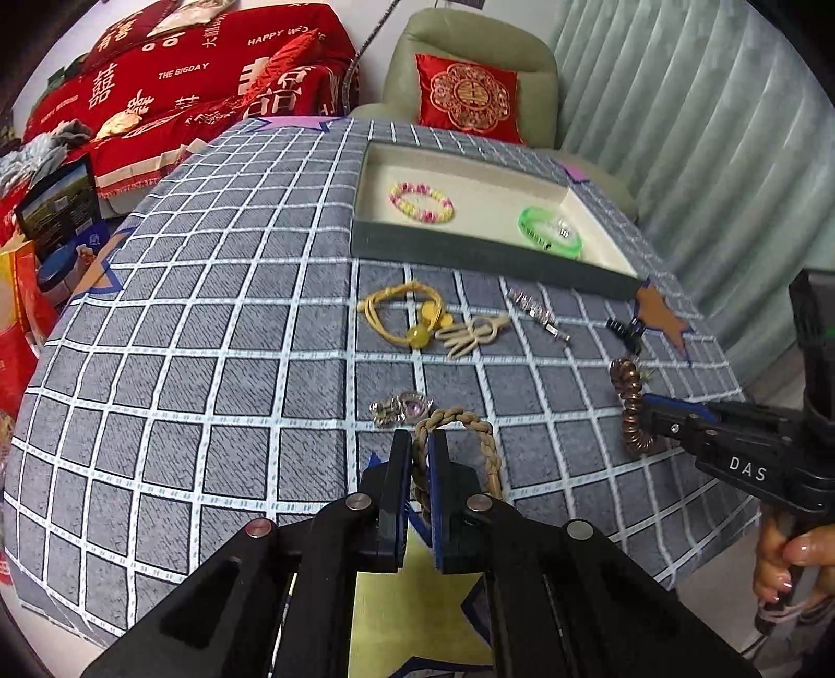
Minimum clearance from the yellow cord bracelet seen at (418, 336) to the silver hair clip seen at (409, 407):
3.0 cm
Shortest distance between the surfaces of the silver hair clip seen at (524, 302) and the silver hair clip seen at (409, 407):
11.4 cm
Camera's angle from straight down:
40 degrees
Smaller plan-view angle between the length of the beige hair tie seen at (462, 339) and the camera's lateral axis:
34 degrees
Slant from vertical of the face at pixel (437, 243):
2 degrees
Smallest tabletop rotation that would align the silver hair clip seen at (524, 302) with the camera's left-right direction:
45 degrees
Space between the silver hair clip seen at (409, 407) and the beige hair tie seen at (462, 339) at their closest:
3.4 cm
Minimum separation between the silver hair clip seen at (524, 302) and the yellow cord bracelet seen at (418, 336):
6.5 cm
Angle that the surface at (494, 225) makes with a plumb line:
90 degrees
